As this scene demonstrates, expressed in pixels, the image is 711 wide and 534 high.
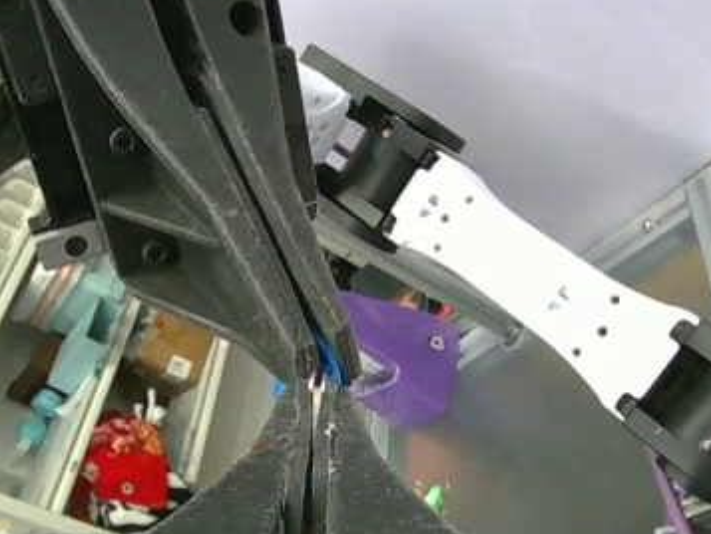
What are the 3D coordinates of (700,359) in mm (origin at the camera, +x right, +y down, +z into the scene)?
(170, 46, 382)

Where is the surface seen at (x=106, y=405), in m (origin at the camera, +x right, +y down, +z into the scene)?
(-0.685, 0.381, 2.131)

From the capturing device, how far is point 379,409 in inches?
33.59

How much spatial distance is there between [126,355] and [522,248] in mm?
1939

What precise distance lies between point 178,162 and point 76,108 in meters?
0.041

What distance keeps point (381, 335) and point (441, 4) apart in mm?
349

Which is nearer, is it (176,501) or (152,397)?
(176,501)

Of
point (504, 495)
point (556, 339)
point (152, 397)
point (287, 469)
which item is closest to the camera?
point (287, 469)

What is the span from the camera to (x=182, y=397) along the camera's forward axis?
7.450 ft

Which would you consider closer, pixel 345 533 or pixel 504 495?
pixel 345 533

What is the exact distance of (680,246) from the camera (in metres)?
0.648

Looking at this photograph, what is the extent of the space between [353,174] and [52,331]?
80.09 inches

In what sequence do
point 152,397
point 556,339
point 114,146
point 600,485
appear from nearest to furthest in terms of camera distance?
point 114,146 → point 556,339 → point 600,485 → point 152,397

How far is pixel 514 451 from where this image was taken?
698 mm

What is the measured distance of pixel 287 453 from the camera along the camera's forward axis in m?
0.108

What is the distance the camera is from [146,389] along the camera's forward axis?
221.9 cm

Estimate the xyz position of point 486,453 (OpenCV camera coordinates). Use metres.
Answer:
(0.124, 0.176, 0.730)

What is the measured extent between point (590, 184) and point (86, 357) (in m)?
1.762

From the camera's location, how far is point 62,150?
0.205 metres

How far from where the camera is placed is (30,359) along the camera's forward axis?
2.308m

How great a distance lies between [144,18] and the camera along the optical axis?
0.166 metres

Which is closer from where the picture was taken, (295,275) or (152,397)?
(295,275)

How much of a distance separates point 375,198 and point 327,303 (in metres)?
0.356
